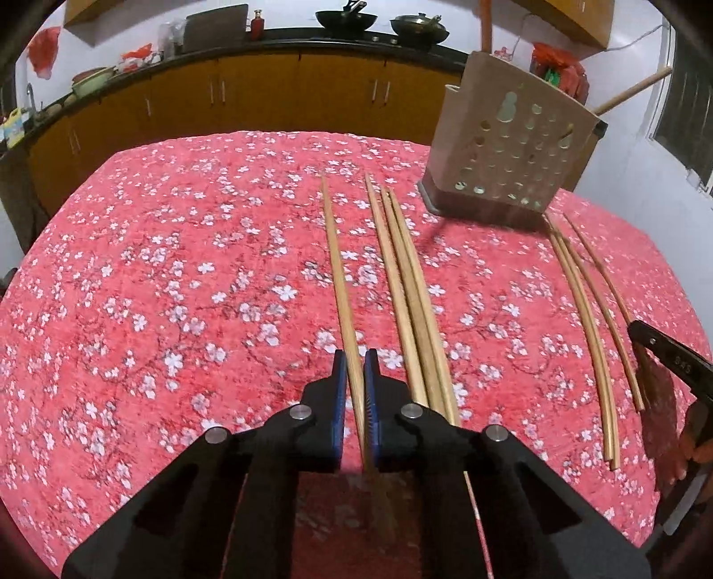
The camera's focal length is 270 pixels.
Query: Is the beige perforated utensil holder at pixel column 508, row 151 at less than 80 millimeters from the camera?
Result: No
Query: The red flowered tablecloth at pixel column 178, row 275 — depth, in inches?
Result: ~5.9 inches
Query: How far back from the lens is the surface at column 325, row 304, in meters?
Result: ~0.152 meters
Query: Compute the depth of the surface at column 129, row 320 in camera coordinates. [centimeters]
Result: ~12.3 centimeters
